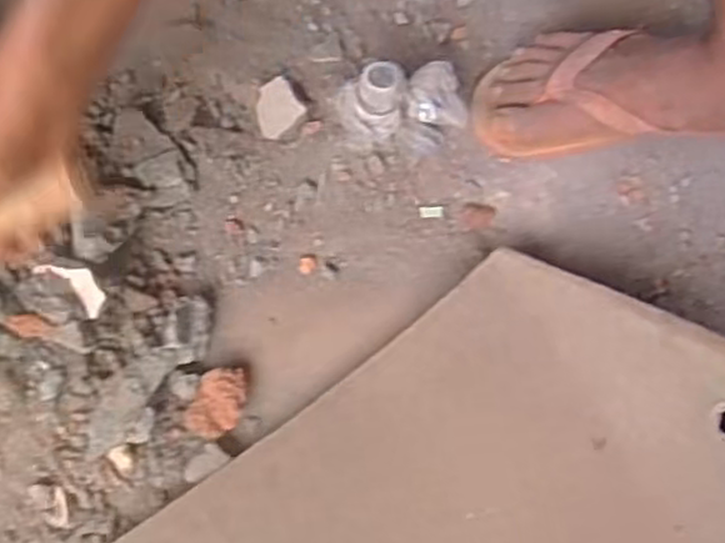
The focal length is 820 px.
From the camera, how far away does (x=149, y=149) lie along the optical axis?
57.7 centimetres

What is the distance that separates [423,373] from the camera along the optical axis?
546mm

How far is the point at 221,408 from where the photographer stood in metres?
0.538

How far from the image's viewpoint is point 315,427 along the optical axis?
1.771 ft

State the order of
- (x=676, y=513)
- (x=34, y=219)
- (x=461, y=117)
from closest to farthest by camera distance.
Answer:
(x=34, y=219), (x=676, y=513), (x=461, y=117)

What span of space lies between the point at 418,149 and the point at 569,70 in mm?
120

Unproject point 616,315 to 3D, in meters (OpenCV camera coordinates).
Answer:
(0.152, 0.025, 0.522)

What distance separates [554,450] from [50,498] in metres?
0.311

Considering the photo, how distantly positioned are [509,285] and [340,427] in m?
0.142

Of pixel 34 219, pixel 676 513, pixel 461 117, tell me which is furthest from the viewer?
pixel 461 117

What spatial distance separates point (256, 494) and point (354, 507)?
0.060m

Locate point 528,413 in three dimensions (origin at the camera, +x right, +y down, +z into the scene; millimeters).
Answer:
(100, 86, 533)

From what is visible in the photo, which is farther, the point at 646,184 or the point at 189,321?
the point at 646,184

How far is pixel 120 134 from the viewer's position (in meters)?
0.582

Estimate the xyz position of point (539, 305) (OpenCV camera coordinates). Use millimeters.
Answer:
(109, 19, 536)

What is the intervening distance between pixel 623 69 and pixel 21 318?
43.1cm

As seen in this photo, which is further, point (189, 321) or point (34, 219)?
point (189, 321)

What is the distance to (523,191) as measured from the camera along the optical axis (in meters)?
0.600

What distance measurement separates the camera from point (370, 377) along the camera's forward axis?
0.549 m

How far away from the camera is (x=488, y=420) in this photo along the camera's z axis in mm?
535

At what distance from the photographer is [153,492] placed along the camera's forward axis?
529mm

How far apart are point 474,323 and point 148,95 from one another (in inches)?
11.50

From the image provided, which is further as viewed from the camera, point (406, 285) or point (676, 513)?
point (406, 285)
